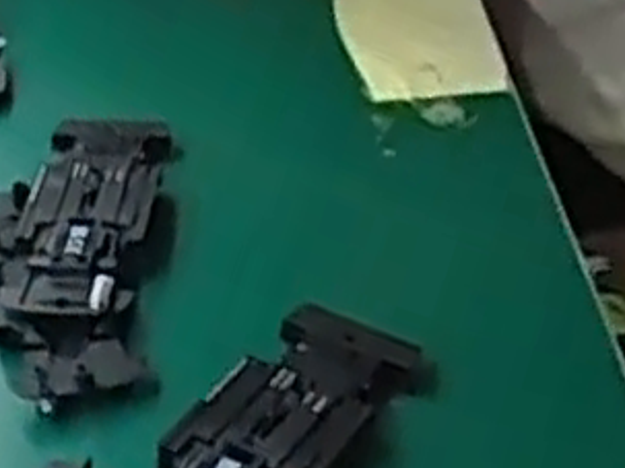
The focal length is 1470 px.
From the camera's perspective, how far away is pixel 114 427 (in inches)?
18.67

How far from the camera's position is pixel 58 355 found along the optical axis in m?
0.487

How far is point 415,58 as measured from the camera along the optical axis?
2.128 ft

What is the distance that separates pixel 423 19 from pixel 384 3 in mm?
23

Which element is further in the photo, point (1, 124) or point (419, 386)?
point (1, 124)

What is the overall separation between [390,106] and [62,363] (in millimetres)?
207

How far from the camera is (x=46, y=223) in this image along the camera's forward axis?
0.537 meters

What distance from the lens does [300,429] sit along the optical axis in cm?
45.1

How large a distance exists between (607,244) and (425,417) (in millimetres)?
412

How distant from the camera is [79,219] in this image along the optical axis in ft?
1.759

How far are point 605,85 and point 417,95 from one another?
0.868ft

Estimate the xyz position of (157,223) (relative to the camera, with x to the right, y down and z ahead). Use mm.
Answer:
(-59, -4, 560)

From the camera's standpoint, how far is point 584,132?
2.902ft

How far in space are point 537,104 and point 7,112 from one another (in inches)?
14.23

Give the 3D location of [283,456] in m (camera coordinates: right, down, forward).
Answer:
(-0.009, 0.067, 0.440)

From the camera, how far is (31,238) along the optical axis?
53.4 cm

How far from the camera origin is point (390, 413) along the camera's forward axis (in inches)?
18.75

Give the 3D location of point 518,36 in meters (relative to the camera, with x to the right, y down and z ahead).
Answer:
(0.116, -0.112, 0.858)

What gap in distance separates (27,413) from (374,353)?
0.385 feet
